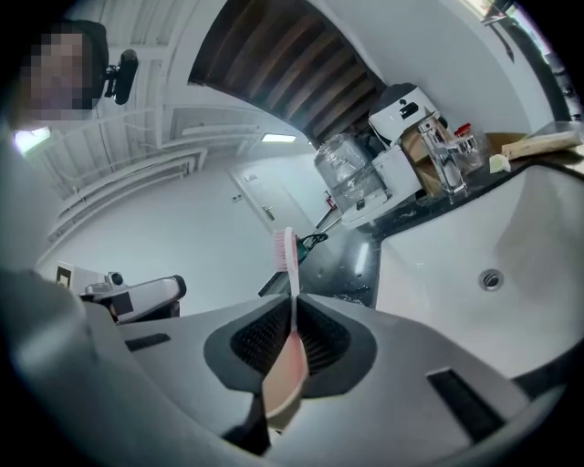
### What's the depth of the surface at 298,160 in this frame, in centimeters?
Looks like 410.5 cm.

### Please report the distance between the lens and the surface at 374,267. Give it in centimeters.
About 25.7 cm from the camera.

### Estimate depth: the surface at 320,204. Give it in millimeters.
That's 3951 mm.

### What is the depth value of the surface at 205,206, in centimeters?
192.8 cm.

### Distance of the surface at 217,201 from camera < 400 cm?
yep

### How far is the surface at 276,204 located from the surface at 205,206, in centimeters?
About 140.4 cm, straight-line.

